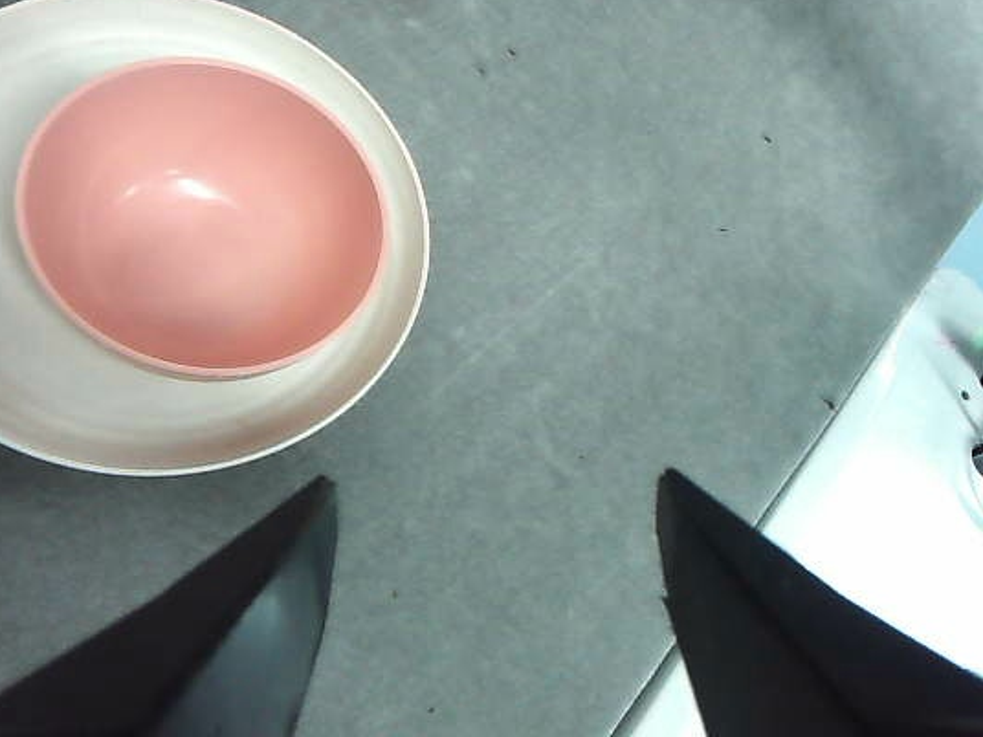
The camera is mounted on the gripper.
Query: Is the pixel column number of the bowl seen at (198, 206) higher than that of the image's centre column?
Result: no
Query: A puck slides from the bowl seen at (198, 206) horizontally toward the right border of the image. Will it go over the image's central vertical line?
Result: yes
